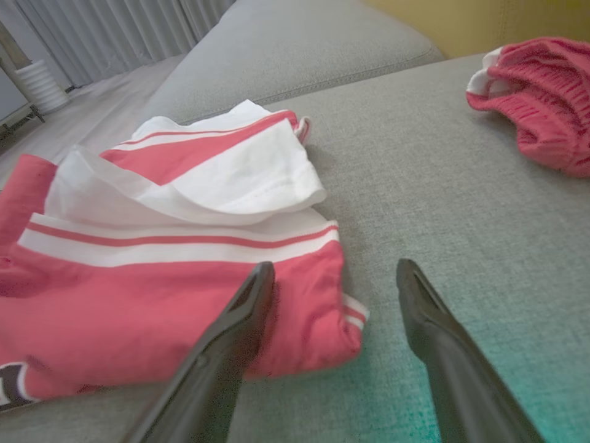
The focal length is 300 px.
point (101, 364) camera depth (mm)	102
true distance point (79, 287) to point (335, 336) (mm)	117
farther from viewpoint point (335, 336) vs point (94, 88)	point (94, 88)
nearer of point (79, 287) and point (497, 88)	point (79, 287)
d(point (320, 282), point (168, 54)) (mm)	3833
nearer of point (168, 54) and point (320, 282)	point (320, 282)
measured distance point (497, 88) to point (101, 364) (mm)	235
